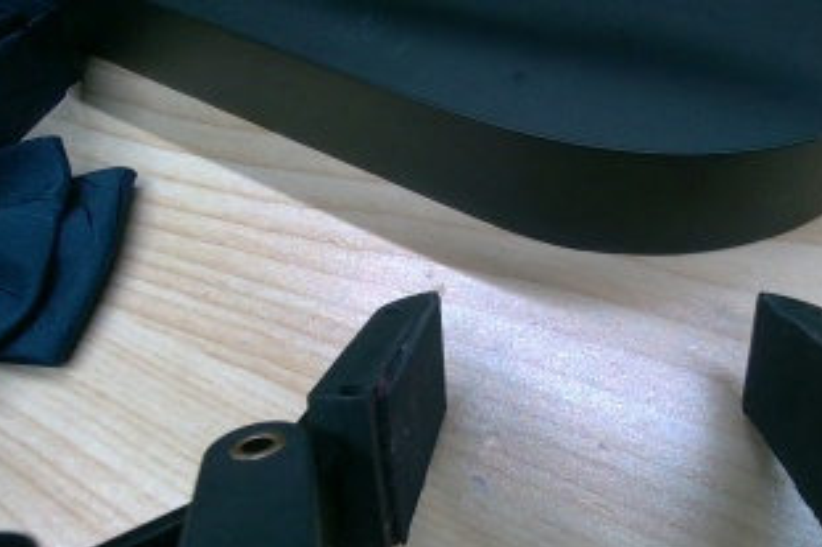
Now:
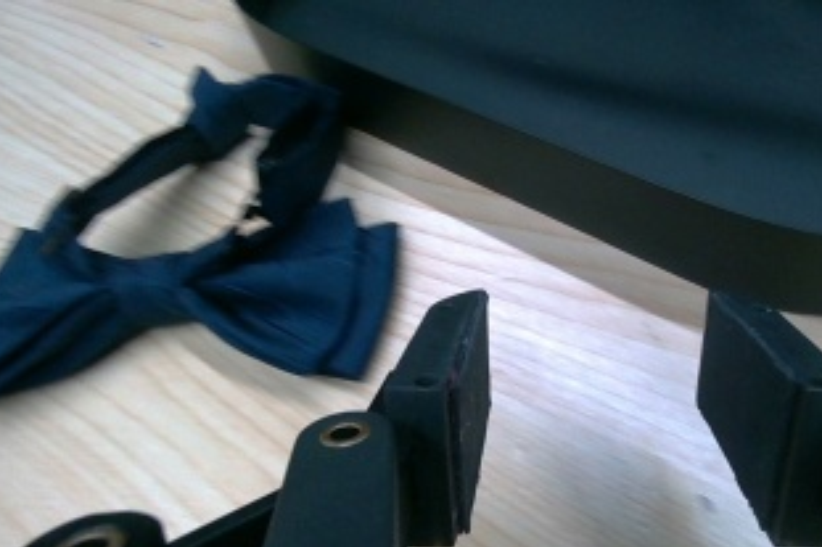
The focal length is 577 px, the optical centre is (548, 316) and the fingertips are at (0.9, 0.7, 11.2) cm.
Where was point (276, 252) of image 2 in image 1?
out of view
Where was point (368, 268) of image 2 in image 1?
[80, 224]
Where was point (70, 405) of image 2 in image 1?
out of view
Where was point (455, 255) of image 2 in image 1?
[208, 205]
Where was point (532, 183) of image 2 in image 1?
[314, 119]
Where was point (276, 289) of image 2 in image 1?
out of view
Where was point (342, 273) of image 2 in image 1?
[36, 231]
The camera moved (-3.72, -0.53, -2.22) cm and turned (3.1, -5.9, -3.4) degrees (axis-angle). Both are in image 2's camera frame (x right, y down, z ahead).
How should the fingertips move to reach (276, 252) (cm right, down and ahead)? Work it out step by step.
Same point in image 1: out of view, so can't triangulate
Depth ~ 15.3 cm
Right of the camera = (x - centre x) * depth / focal length = (276 - 548) * 15.3 / 577 = -7.2 cm
Down from the camera = (y - centre y) * depth / focal length = (252 - 316) * 15.3 / 577 = -1.7 cm
From the fingertips = (right, down, depth) - fingertips = (-7.2, -1.7, 15.3) - (0.9, 0.7, 11.2) = (-8.1, -2.4, 4.1) cm
Between the fingers? no
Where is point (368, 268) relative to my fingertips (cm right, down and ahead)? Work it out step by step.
Same point in image 1: (80, 224)
Lens distortion: small
Corrected for the turn = (80, 224) rotated by (-3.1, 5.9, 3.4) degrees = (179, 238)
Disparity in x = 179 - 368 = -189 px
Pixels from centre = 179 - 548 = -369 px
Depth = (focal length * move right - pixels from centre * move ahead) / disparity = (577 * (-3.72) - (-369) * (-2.22)) / (-189) = (-2146.44 - 819.18) / (-189) = -2965.62 / (-189) = 15.7 cm
Right of the camera = (x - centre x) * depth / focal length = (368 - 548) * 15.7 / 577 = -4.9 cm
Down from the camera = (y - centre y) * depth / focal length = (268 - 316) * 15.7 / 577 = -1.3 cm
From the fingertips = (right, down, depth) - fingertips = (-4.9, -1.3, 15.7) - (0.9, 0.7, 11.2) = (-5.8, -2.0, 4.5) cm
Between the fingers? no
